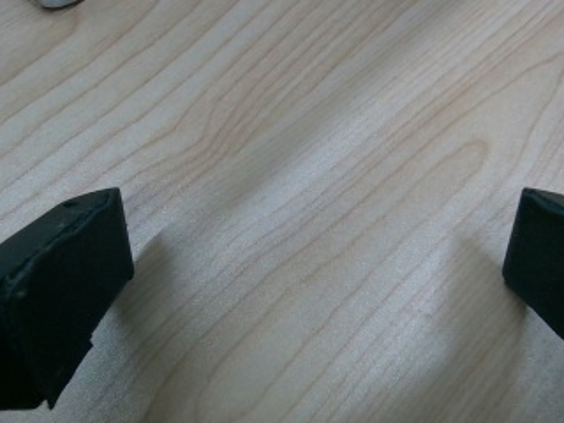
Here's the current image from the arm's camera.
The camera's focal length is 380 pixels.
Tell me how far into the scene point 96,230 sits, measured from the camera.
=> About 75 millimetres
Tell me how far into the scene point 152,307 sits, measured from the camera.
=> About 98 millimetres
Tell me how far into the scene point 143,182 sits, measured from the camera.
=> About 110 millimetres
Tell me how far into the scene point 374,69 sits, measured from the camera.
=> About 122 millimetres
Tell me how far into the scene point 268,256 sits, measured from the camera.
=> About 102 millimetres
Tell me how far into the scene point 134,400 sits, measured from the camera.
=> About 91 millimetres
